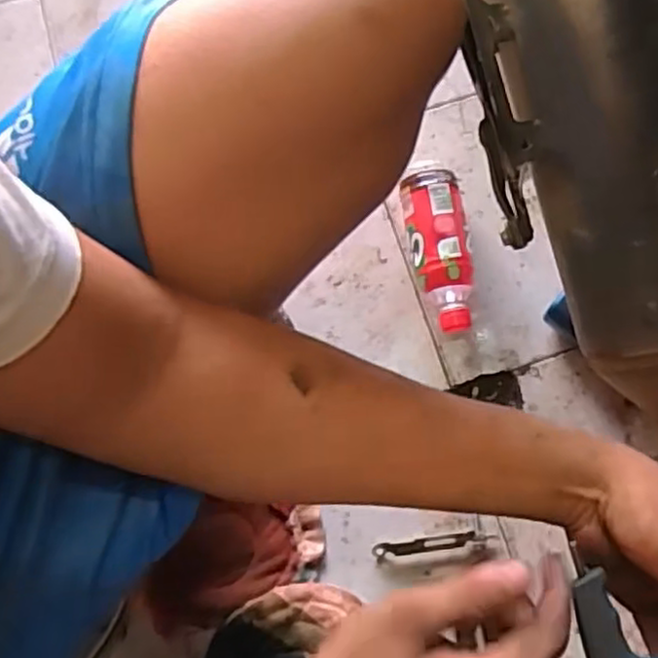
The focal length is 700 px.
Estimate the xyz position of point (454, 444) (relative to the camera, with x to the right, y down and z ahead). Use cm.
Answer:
(7.0, 5.8, 37.1)

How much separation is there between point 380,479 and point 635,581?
15.5 centimetres

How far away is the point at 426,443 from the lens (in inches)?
14.52

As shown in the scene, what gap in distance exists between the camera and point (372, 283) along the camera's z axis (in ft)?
2.405

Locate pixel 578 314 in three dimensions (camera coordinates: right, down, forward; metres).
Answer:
(0.164, -0.011, 0.433)

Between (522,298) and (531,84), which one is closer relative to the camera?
(531,84)

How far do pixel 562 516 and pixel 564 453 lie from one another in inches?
1.36

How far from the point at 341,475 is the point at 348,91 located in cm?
19.4

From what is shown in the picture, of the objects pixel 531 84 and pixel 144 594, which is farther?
pixel 144 594

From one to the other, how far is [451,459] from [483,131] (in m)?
0.203

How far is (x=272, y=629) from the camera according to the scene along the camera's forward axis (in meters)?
0.671

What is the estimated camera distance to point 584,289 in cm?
42.2

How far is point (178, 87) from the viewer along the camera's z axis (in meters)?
0.346

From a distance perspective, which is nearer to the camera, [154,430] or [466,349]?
[154,430]

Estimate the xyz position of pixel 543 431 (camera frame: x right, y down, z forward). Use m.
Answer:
(0.121, 0.054, 0.380)

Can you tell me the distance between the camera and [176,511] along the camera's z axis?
42.7cm

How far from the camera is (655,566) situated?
352 mm

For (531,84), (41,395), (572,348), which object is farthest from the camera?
(572,348)

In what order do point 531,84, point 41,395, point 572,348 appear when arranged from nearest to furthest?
point 41,395
point 531,84
point 572,348

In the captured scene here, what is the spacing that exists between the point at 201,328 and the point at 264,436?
61 mm

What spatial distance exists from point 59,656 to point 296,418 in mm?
164

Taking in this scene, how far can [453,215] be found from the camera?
2.191 ft

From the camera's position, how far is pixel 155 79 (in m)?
0.350
